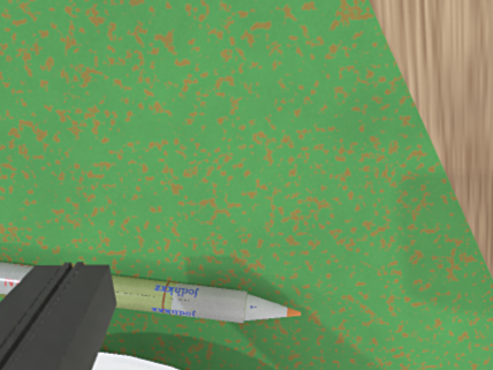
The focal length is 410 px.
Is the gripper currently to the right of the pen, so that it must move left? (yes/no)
Yes
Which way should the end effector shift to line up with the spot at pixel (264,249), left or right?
To bring the tool in line with the spot at pixel (264,249), nudge it right.
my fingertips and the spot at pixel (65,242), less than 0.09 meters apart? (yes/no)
Yes
